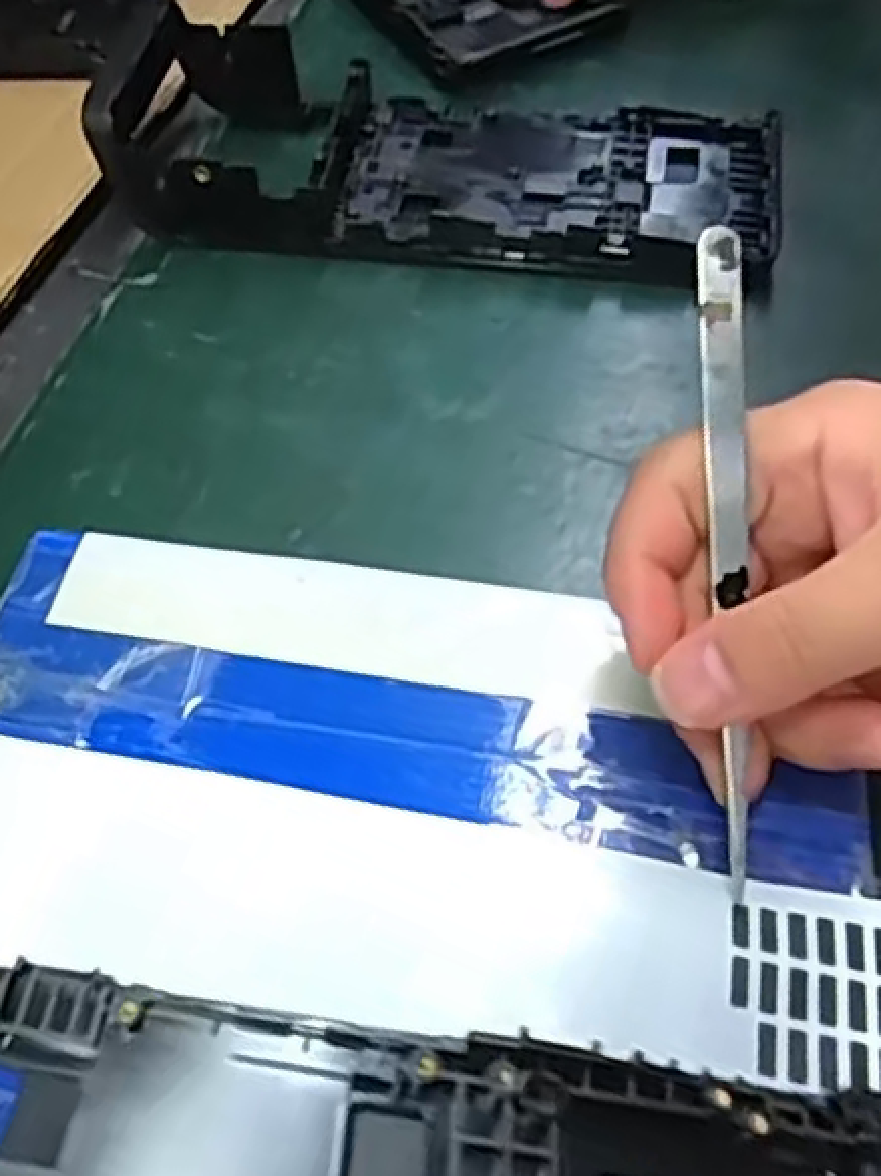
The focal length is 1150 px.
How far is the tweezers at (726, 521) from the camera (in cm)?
23.1
